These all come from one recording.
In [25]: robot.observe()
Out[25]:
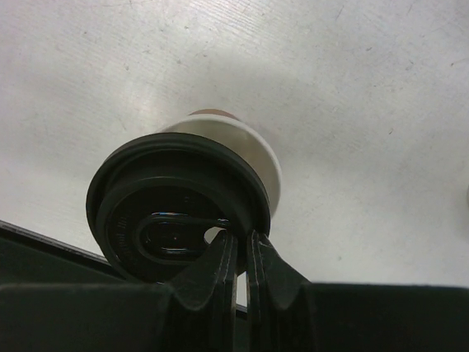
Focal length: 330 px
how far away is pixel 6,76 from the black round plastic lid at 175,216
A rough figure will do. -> The distance is about 20 cm.
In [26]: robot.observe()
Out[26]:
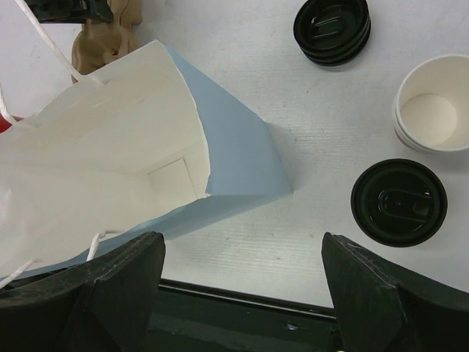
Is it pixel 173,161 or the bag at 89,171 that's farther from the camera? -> Pixel 173,161.
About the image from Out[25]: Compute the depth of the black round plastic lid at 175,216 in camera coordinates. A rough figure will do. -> Close to 14 cm.
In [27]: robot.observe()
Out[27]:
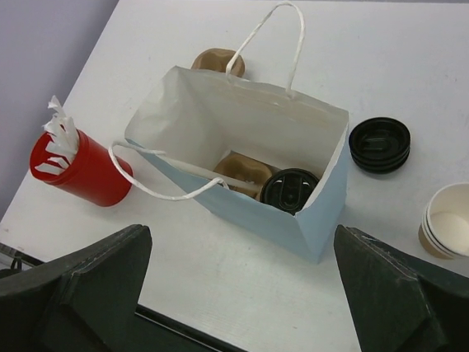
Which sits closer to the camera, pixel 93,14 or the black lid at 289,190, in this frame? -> The black lid at 289,190.
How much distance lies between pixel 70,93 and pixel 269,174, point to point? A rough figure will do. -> 59 cm or so.
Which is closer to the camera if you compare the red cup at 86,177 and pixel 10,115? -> The red cup at 86,177 is the nearer one.
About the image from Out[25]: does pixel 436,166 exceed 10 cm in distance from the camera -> yep
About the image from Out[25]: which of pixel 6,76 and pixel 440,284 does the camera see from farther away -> That's pixel 440,284.
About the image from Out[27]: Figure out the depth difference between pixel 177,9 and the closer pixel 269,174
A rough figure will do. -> That's about 29 cm.
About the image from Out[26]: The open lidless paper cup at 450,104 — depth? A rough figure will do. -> Roughly 36 cm from the viewpoint.
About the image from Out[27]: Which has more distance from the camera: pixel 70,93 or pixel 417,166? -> Pixel 70,93, by depth.
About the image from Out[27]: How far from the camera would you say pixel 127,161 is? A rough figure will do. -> Approximately 69 cm.
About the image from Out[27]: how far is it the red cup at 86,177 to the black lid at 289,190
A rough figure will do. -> Roughly 35 cm.
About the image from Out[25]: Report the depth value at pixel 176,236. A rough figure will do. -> Pixel 176,236 sits about 15 cm away.
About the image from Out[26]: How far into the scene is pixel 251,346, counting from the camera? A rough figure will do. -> It's roughly 46 cm from the lens.
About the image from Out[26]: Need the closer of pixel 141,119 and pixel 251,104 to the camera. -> Looks like pixel 141,119.
